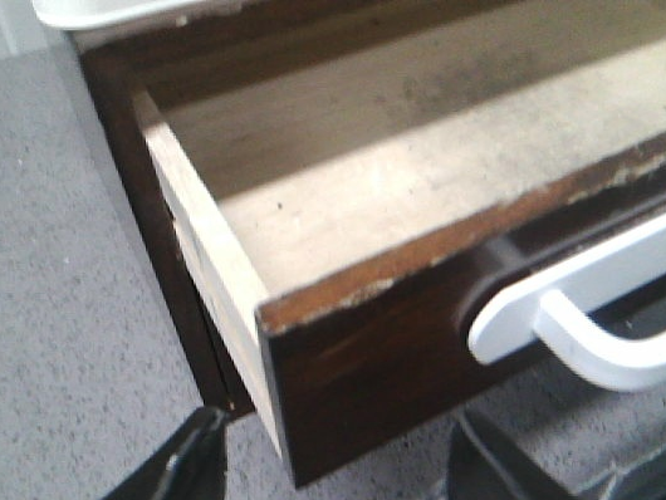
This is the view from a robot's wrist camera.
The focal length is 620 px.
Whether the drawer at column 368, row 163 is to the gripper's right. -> yes
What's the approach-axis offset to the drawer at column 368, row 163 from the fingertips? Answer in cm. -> 19.2
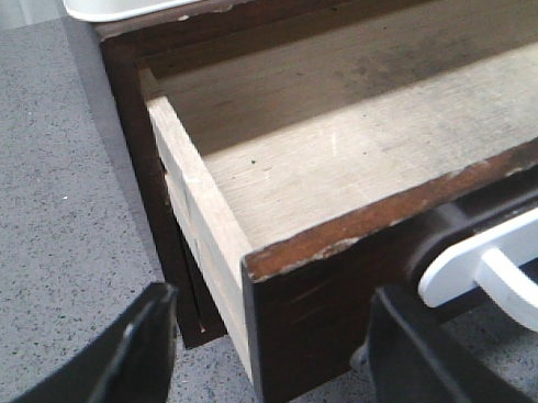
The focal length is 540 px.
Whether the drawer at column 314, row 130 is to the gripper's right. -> yes
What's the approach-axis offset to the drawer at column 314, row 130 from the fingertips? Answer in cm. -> 18.6
